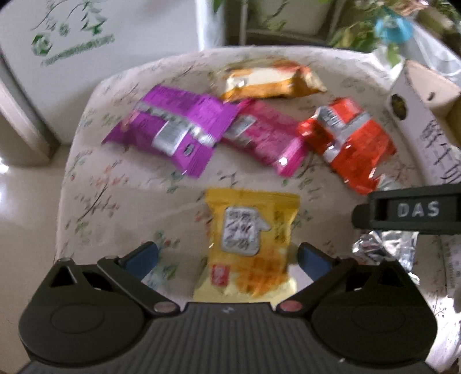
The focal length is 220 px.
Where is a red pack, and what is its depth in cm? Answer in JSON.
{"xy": [341, 131], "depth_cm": 16.3}
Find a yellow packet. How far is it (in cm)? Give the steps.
Pixel: (250, 233)
Endpoints: (209, 240), (288, 247)
Size in pixels = sqrt((288 - 209)^2 + (247 - 240)^2) = 79 px
Physical size: about 5.1 cm
Distance = focal length * physical size / size in pixels = 220 * 5.1 / 79 = 14.2 cm
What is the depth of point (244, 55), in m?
0.293
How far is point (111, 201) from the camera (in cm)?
16.7
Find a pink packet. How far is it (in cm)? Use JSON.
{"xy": [266, 133], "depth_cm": 18.3}
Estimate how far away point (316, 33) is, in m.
0.439
